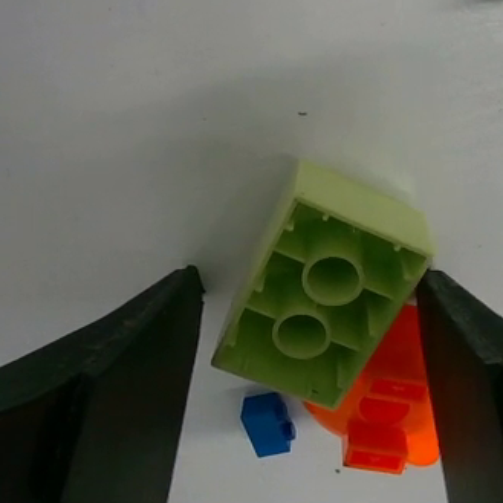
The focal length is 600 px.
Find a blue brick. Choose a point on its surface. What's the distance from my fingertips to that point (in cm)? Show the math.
Where the fingertips would meet: at (307, 283), depth ≈ 14.9 cm
Blue brick: at (265, 421), depth ≈ 16.3 cm
Ahead = object depth - fingertip depth = 16.3 - 14.9 = 1.4 cm
Right of the fingertips ≈ -1.2 cm
Down from the fingertips ≈ 3.9 cm
Straight-line distance = sqrt(ahead^2 + right^2 + down^2) = sqrt(1.4^2 + (-1.2)^2 + 3.9^2) = 4.3 cm
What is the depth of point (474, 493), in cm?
9.2
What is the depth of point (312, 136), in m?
0.13
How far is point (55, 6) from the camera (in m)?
0.12
